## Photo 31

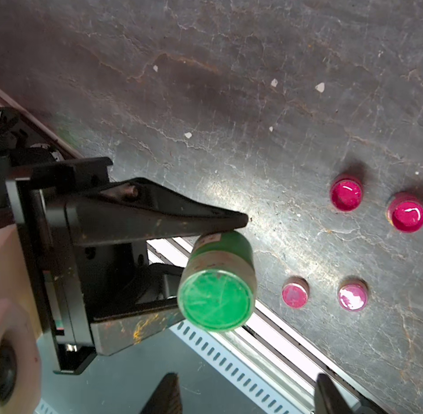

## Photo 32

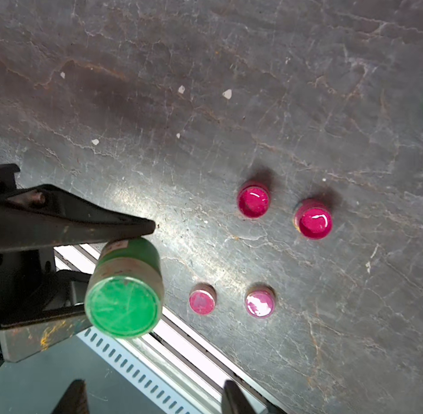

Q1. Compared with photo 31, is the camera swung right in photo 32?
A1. Yes.

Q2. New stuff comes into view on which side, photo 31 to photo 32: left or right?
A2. Right.

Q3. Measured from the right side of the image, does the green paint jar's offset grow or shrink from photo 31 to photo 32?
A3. Grow.

